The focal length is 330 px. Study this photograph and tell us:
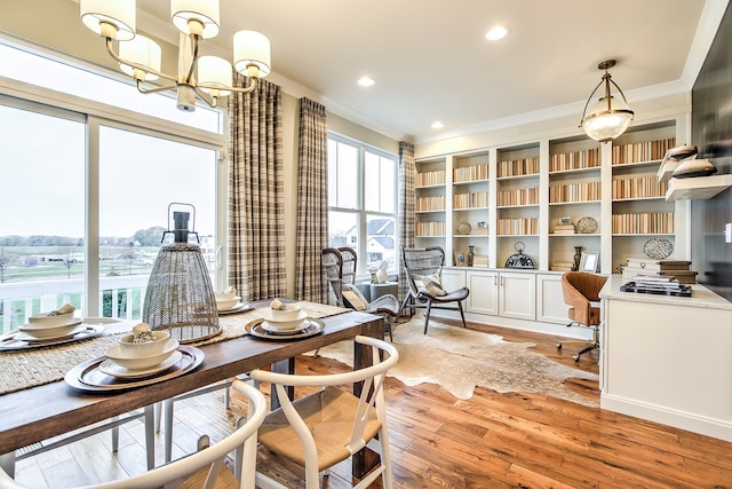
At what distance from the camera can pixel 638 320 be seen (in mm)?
2264

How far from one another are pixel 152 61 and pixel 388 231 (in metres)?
3.90

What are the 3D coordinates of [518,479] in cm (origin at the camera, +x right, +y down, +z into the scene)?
(75, 116, 165)

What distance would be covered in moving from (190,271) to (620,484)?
2.20 metres

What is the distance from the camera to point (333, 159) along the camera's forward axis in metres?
4.36

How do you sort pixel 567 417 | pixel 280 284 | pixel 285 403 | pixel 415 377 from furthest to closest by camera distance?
pixel 280 284 → pixel 415 377 → pixel 567 417 → pixel 285 403

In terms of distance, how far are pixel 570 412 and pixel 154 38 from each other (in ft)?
13.2

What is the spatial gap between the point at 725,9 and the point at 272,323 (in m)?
3.38

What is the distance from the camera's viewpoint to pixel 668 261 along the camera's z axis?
288 centimetres

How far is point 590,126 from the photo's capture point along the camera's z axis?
291 cm

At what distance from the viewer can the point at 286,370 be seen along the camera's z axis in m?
1.88

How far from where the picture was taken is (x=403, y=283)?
516 cm

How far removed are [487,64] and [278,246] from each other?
104 inches

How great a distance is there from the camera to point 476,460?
5.87ft

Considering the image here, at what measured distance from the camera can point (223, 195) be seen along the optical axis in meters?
2.98

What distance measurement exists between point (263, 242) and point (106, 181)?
127cm

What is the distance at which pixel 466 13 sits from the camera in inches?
95.3

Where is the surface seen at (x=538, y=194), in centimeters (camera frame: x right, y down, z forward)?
(230, -67, 446)

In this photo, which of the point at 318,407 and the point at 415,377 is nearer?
the point at 318,407

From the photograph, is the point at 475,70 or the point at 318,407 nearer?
the point at 318,407

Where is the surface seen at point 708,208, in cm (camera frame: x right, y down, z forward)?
(273, -28, 266)

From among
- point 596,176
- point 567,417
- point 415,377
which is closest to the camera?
point 567,417

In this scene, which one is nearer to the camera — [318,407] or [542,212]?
[318,407]
